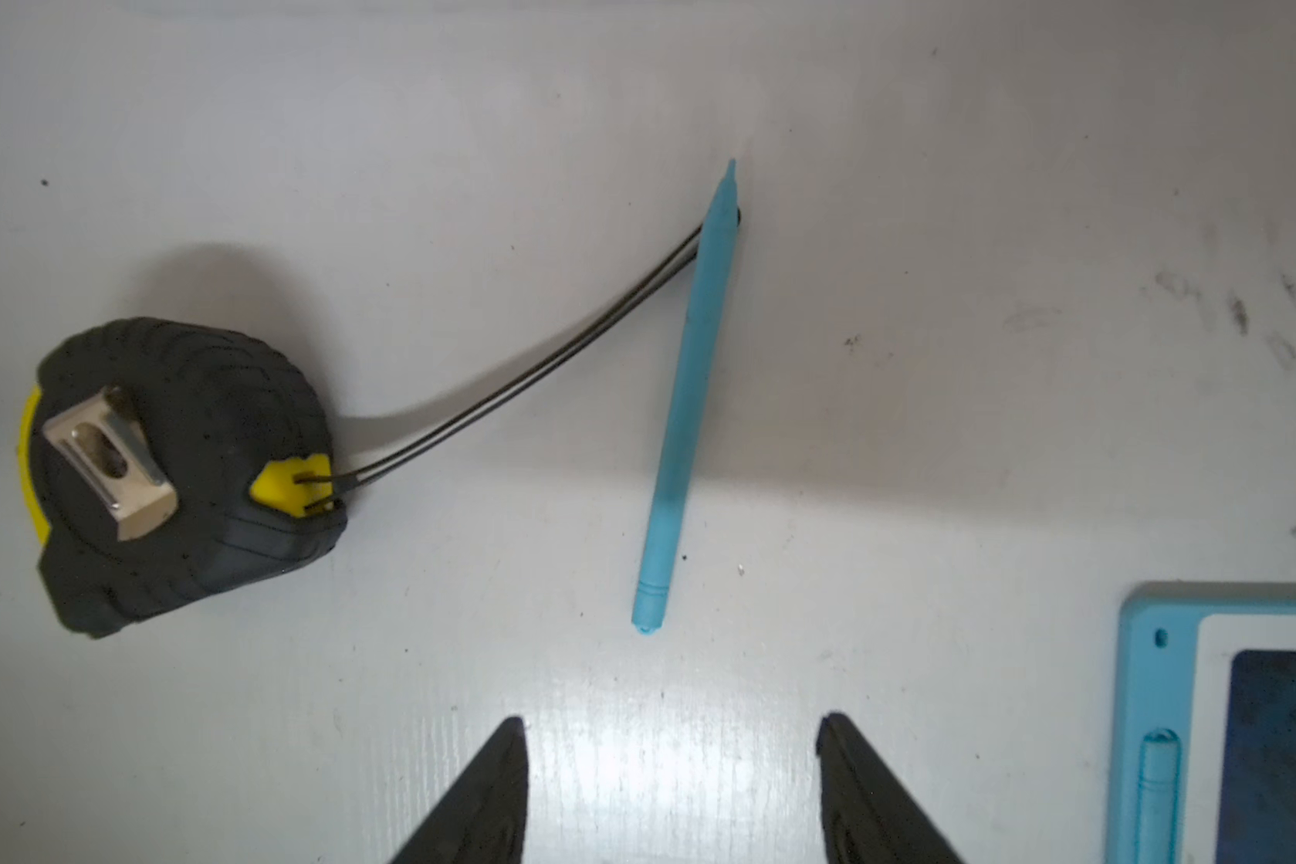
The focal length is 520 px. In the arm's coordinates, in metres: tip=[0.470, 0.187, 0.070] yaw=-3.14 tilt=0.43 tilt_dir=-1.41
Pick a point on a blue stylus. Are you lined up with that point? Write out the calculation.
Blue stylus: at (719, 229)
Spot straight below the gripper: (676, 630)
Gap right in the picture ≈ 0.011 m
Gap up in the picture ≈ 0.106 m
Picture right, in the arm's axes = (cos(yaw), sin(yaw)) = (cos(-3.14), sin(-3.14)) = (-1.000, -0.002)
Picture up, in the arm's axes = (-sin(yaw), cos(yaw)) = (0.002, -1.000)
Move = gap right × picture right + gap up × picture up = 0.011 × (-1.000, -0.002) + 0.106 × (0.002, -1.000) = (-0.011, -0.106) m
Goal = tip + move = (0.470, 0.187) + (-0.011, -0.106) = (0.459, 0.081) m
Distance to move = √((-0.011)² + (-0.106)²) = 0.107 m
Lined up (within 0.02 m)? 0.107 ≥ 0.02, so no
